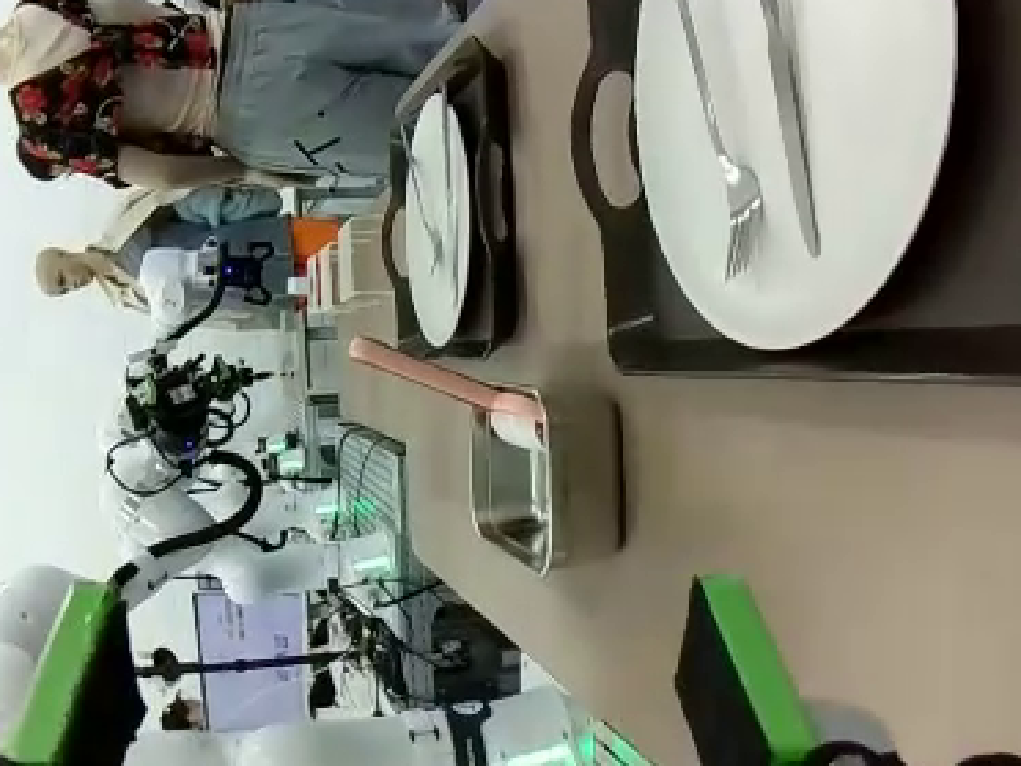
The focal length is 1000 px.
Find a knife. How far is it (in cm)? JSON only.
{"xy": [789, 94], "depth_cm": 43.9}
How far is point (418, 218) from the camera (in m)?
1.093
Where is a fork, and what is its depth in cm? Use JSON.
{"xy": [739, 182], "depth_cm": 48.1}
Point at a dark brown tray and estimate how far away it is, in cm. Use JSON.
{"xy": [470, 80], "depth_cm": 91.0}
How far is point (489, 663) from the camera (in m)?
2.305
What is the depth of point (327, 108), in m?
1.897
